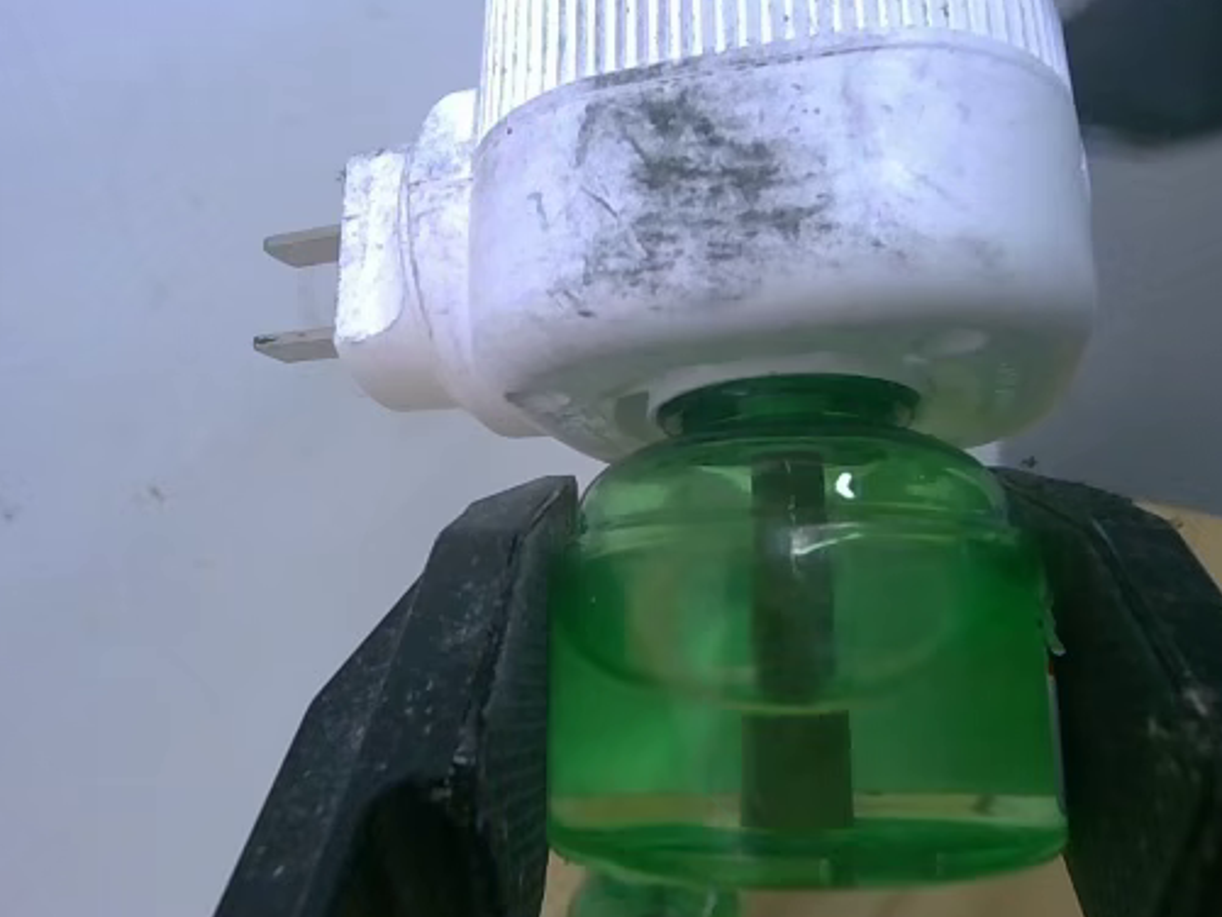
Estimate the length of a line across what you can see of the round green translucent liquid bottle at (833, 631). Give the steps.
Physical span ≈ 3.9 cm
Opposite edges: (554, 631), (1047, 631)
Span in pixels = 1047 − 554 = 493 px
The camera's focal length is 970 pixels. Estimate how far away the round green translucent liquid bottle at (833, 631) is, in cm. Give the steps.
Depth = focal length × physical span ÷ span in pixels = 970 × 3.9 ÷ 493 = 7.7 cm
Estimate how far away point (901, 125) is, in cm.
6.6
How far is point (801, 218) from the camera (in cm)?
6.5
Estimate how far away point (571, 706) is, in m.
0.076
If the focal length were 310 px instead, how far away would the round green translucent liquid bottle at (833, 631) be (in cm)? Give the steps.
Depth = focal length × physical span ÷ span in pixels = 310 × 3.9 ÷ 493 = 2.5 cm
